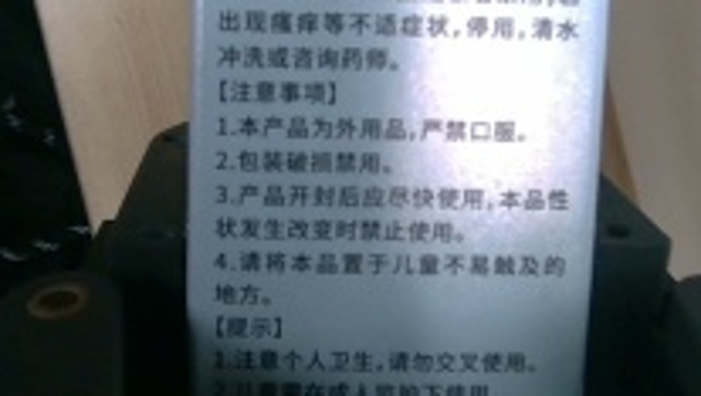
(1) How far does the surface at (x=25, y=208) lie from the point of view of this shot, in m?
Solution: roughly 0.260 m
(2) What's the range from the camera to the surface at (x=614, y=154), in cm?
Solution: roughly 23.1 cm
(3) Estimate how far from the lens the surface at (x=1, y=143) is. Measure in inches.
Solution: roughly 10.1 in
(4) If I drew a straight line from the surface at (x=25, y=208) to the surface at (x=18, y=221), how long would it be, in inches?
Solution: roughly 0.2 in
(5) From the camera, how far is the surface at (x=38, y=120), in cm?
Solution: roughly 25.9 cm
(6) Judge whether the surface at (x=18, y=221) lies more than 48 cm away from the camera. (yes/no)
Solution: no
